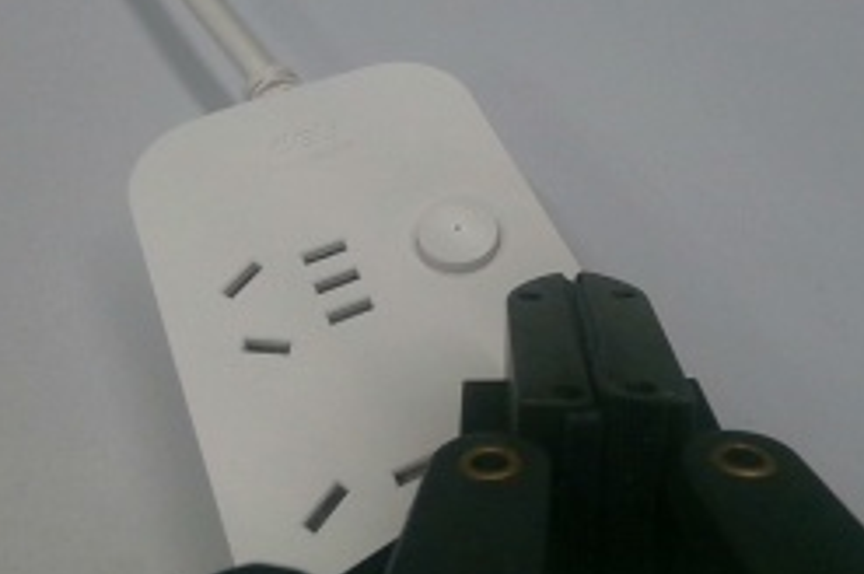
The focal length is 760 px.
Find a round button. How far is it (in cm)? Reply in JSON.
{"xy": [456, 225], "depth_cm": 13.2}
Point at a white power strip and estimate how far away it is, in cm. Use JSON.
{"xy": [344, 222], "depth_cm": 13.4}
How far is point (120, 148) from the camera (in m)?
0.180
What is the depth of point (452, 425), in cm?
11.5
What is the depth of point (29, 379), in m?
0.150
